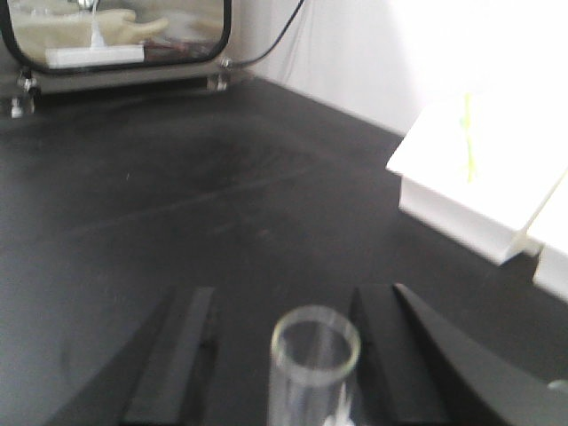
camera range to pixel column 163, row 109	0.87 meters.
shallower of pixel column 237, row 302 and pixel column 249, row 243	Pixel column 237, row 302.
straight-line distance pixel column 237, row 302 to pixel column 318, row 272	0.09 meters.
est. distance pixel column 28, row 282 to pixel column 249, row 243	0.21 meters.
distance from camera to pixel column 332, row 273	0.44 meters.
